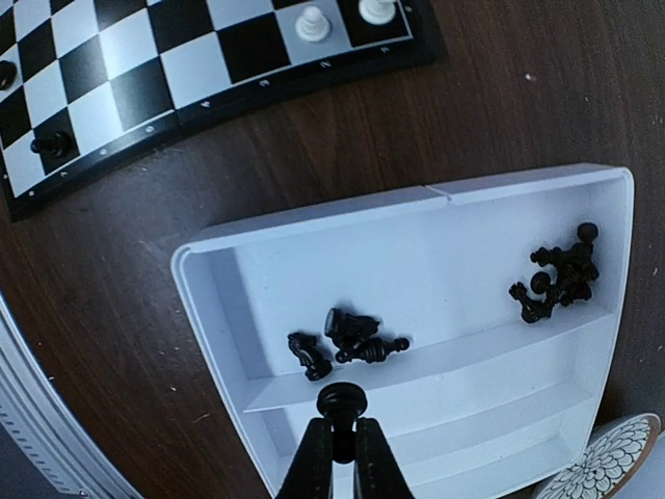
(1) Relative to the hand, does the black chessman at (317, 366) fall on the left or right?
Solution: left
(2) Please state the horizontal and vertical adjustment that aligns the gripper's axis with the board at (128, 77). Measure in cm. Just the number. Positive means right and down.
Solution: (-11.3, -10.9)
(3) Lateral shift needed to align the end effector with the white tray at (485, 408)? Measure in cm. Just the number. Positive means right.
Solution: 11.6
(4) What depth does the camera see the board at? Measure in cm. Just the number.
Solution: 14.9
(5) 4.5 centimeters forward along the gripper axis — would that still leave it short of the white tray? (yes/no)
Solution: yes
